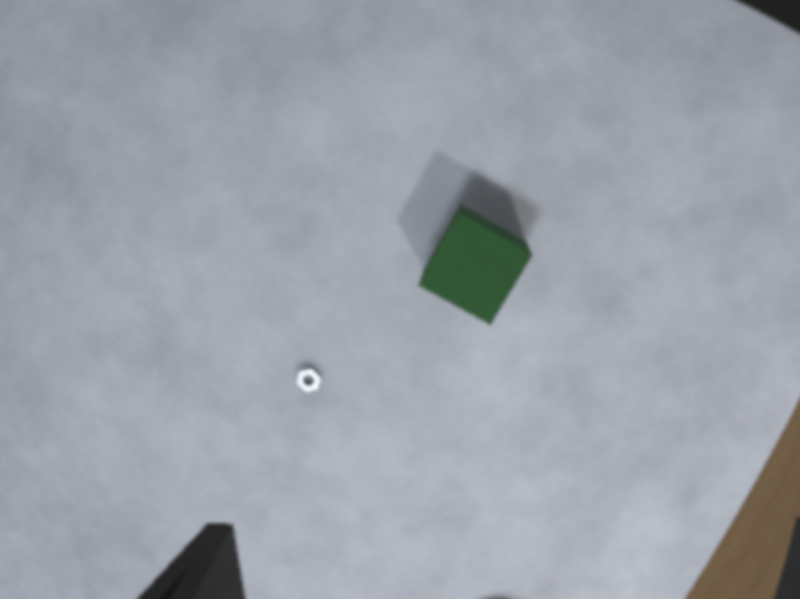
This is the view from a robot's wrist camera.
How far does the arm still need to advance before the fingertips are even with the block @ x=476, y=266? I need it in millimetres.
approx. 292 mm
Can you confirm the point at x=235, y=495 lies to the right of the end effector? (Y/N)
N
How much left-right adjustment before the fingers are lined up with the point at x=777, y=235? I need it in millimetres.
198 mm right
